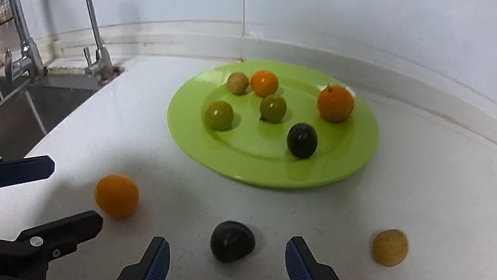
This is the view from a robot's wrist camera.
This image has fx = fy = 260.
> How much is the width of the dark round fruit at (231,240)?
approx. 27 millimeters
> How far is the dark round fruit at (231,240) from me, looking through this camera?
approx. 150 millimeters
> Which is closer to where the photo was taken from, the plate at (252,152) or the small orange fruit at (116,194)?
the small orange fruit
